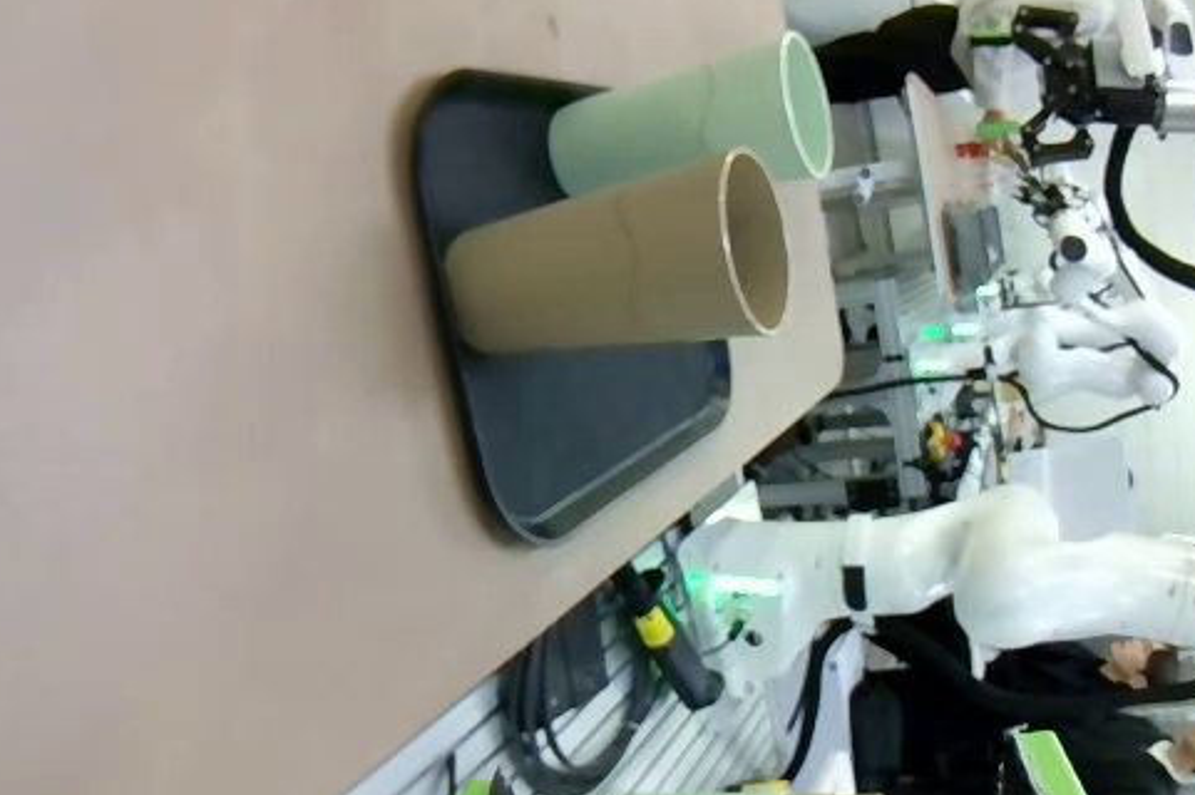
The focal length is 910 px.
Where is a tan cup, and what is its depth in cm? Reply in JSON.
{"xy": [669, 259], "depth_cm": 37.6}
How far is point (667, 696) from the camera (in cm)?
92.2
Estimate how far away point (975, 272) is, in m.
2.431
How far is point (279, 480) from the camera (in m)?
0.335
